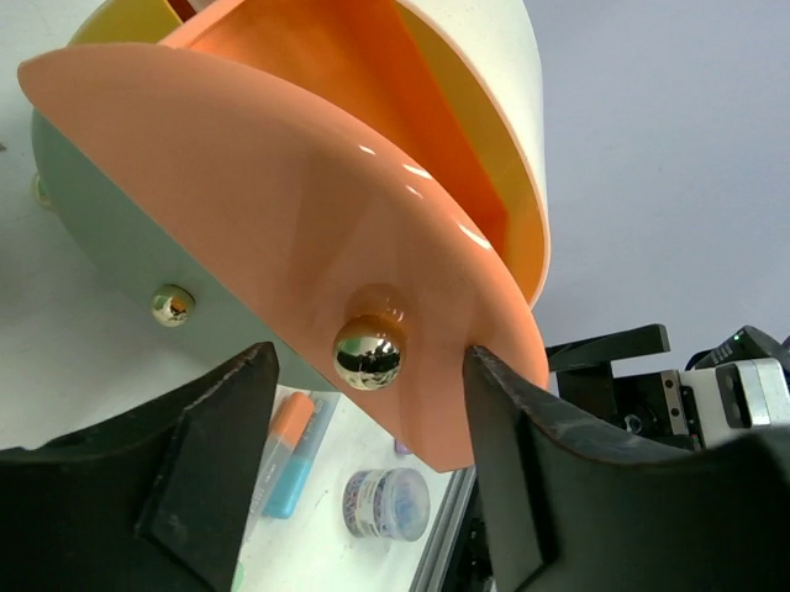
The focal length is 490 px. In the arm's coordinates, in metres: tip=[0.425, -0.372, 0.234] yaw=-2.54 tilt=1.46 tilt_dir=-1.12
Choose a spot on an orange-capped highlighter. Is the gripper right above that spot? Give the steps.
Orange-capped highlighter: pixel (291, 418)
Spot straight below the gripper: (368, 355)
Offset right in the picture ≈ 0.151 m (measured parallel to the ground, though from here the point appears left of the landing spot)
Offset up in the picture ≈ 0.042 m (measured parallel to the ground, though from here the point appears below the landing spot)
Picture right, in the arm's axes = (cos(yaw), sin(yaw)) = (cos(-2.54), sin(-2.54)) = (-0.824, -0.566)
Picture up, in the arm's axes = (-sin(yaw), cos(yaw)) = (0.566, -0.824)
Move = offset right × picture right + offset up × picture up = 0.151 × (-0.824, -0.566) + 0.042 × (0.566, -0.824) = (-0.101, -0.120) m
New position = tip + move = (0.425, -0.372) + (-0.101, -0.120) = (0.324, -0.492) m
Distance to move = √((-0.101)² + (-0.120)²) = 0.157 m
Lined up (within 0.02 m)? 0.157 ≥ 0.02, so no
